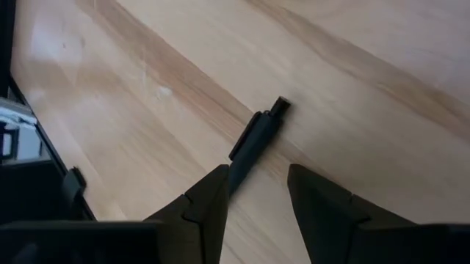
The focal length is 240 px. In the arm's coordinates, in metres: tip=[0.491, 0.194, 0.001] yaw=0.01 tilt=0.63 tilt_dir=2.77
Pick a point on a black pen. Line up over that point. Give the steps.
Black pen: at (253, 139)
Spot straight below the gripper: (259, 173)
Offset right in the image ≈ -0.003 m
Offset up in the image ≈ 0.016 m
Image right, in the arm's axes = (cos(yaw), sin(yaw)) = (cos(0.01), sin(0.01)) = (1.000, 0.010)
Image up, in the arm's axes = (-sin(yaw), cos(yaw)) = (-0.010, 1.000)
Move = offset right * image right + offset up * image up = -0.003 * (1.000, 0.010) + 0.016 * (-0.010, 1.000) = (-0.003, 0.016) m
Target = tip + move = (0.491, 0.194) + (-0.003, 0.016) = (0.488, 0.210) m
Length of the move = sqrt((-0.003)^2 + 0.016^2) = 0.016 m
Lined up before the move (within 0.02 m)? 0.016 < 0.02, so yes
